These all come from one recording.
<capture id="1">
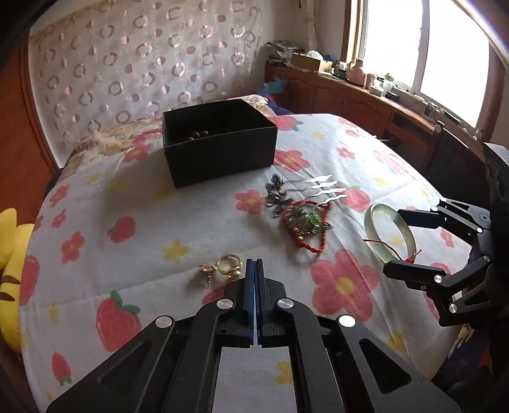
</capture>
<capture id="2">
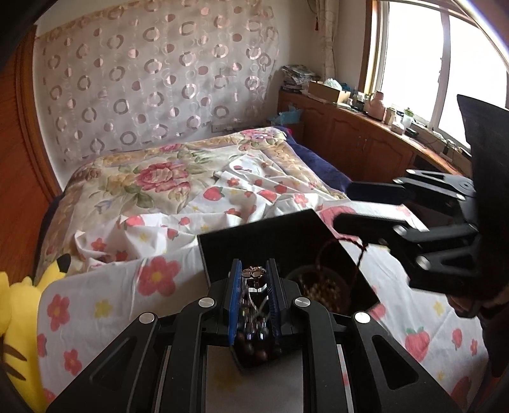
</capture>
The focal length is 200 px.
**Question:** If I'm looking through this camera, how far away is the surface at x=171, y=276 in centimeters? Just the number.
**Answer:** 19.9

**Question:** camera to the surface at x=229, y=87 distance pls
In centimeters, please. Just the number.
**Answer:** 154.0

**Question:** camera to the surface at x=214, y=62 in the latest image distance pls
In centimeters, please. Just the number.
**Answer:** 131.2

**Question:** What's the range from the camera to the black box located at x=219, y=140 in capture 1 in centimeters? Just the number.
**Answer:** 18.7

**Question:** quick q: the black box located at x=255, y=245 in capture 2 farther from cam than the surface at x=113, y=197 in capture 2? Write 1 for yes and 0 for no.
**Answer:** 0

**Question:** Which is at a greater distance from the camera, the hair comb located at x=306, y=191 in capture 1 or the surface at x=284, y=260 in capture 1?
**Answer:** hair comb located at x=306, y=191 in capture 1

